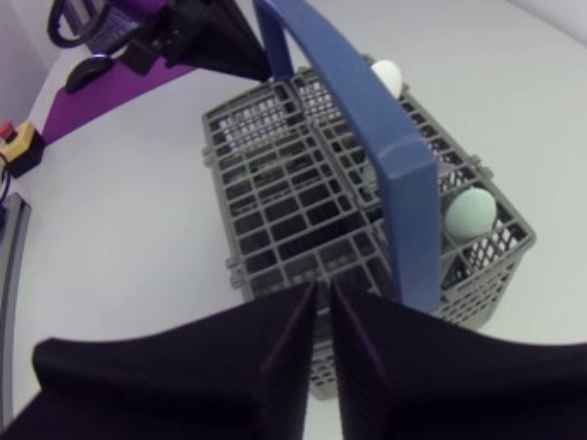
### I want to know how far the blue handle seen at column 370, row 138 is from the camera. In inches, please. Just the number.
4.5

### Need depth of the spot at pixel column 31, row 198 from the camera. In inches, please. Just the number.
20.5

### From the viewpoint of this shot, is the spot at pixel column 546, row 148 under 20 in away? Answer yes or no.
yes

### How far back from the lens is the spot at pixel column 52, row 91, in inches? Just the number.
30.4

### I need the actual distance from the blue handle seen at column 370, row 138 to the spot at pixel column 31, row 198, not the on-screen one. In inches, please. Just the number.
23.6

